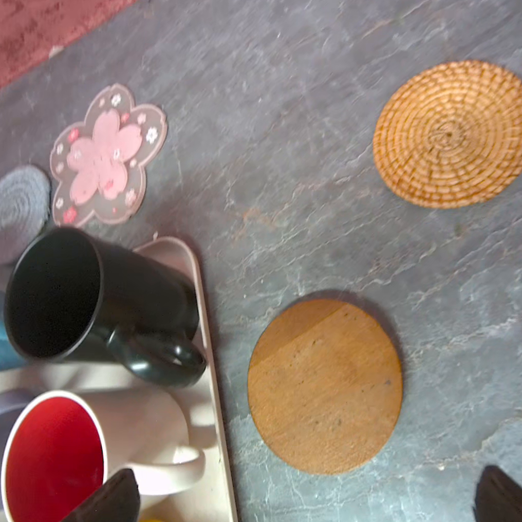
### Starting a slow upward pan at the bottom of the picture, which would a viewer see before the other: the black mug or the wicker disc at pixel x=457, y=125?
the black mug

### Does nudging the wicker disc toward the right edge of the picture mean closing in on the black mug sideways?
no

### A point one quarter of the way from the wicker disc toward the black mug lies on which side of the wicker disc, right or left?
left

